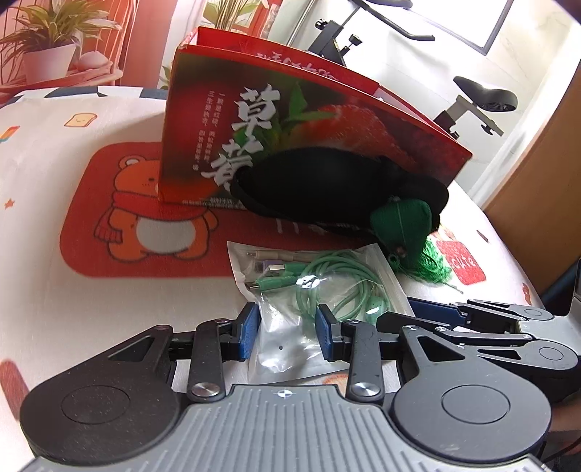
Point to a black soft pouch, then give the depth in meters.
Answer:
(327, 185), 0.211 meters

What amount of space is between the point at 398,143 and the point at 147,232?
0.210 meters

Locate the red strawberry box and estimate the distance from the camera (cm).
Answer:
(291, 120), 17.1 cm

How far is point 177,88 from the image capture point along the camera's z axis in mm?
135

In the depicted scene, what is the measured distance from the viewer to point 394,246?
0.224 meters

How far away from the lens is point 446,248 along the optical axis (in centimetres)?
31.9

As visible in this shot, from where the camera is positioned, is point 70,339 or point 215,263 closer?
point 70,339

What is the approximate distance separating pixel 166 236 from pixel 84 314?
82 millimetres

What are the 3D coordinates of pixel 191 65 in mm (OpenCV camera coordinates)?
(-55, -104, 126)

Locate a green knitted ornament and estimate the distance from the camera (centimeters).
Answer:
(399, 225), 21.6 centimeters

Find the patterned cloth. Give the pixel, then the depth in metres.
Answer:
[55, 218], 0.150 metres

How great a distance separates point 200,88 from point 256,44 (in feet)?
0.730

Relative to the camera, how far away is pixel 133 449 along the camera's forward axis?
3.6cm

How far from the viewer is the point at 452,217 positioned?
40.4cm

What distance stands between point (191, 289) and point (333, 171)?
136mm

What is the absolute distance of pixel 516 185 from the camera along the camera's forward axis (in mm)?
440

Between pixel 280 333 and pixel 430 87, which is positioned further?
pixel 430 87

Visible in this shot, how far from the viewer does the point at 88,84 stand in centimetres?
43.5

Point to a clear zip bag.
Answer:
[312,291]

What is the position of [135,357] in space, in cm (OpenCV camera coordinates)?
(-4.9, 3.7, 7.3)

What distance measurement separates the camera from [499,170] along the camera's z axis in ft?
2.103

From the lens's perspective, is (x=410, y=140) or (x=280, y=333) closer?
(x=280, y=333)
